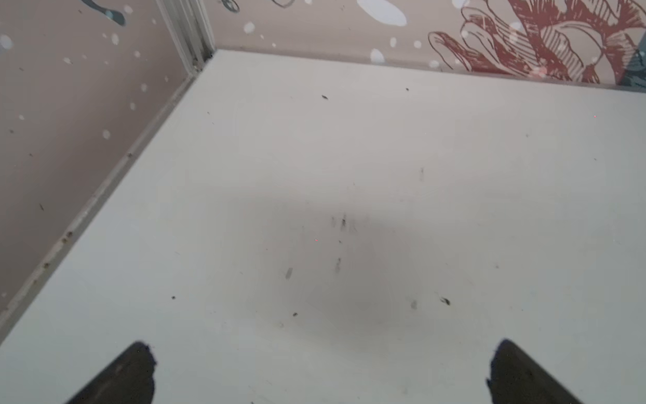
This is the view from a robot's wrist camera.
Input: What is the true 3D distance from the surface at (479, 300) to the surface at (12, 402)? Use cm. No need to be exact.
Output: about 34 centimeters
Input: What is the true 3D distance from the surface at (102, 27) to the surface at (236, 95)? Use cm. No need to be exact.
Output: about 16 centimeters
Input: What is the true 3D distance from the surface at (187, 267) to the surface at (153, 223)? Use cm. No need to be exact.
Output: about 6 centimeters
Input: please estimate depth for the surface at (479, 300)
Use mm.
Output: about 269 millimeters
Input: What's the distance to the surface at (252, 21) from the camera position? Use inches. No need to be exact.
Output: about 18 inches
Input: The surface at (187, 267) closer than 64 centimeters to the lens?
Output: yes
